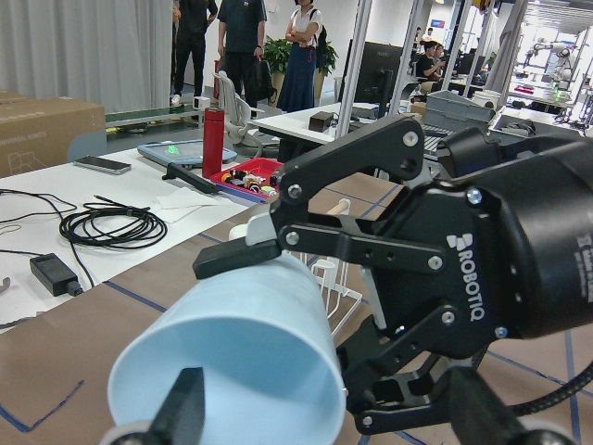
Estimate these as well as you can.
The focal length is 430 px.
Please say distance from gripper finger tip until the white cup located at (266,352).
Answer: 54 mm
